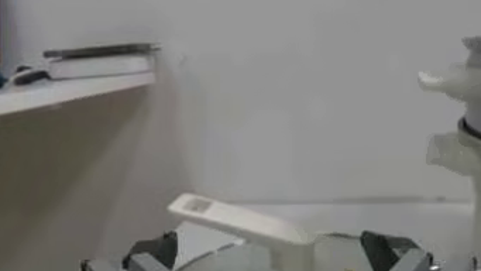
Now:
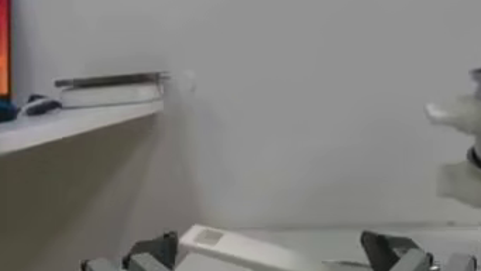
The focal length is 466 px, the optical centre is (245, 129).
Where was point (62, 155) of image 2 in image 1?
[52, 128]
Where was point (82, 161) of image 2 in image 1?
[72, 134]
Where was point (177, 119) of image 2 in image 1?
[167, 89]
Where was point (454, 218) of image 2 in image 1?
[444, 192]
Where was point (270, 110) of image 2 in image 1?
[261, 83]
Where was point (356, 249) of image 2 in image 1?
[345, 221]
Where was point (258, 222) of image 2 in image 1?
[249, 195]
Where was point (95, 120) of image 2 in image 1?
[83, 89]
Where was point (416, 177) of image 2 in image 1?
[407, 151]
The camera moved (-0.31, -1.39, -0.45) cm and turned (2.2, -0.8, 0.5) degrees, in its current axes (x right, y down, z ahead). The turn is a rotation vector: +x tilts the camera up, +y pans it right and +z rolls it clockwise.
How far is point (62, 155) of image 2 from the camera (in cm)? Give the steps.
In image 1: (52, 128)
Lens distortion: small
Corrected for the turn = (52, 128) rotated by (-2.2, 0.8, -0.5) degrees = (60, 148)
Disparity in y = 148 - 155 = -7 px, too small to triangulate
Depth ≈ 83.3 cm
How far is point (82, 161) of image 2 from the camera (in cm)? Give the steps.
In image 1: (72, 134)
Lens distortion: small
Corrected for the turn = (72, 134) rotated by (-2.2, 0.8, -0.5) degrees = (79, 153)
Disparity in y = 153 - 161 = -8 px, too small to triangulate
Depth ≈ 82.3 cm
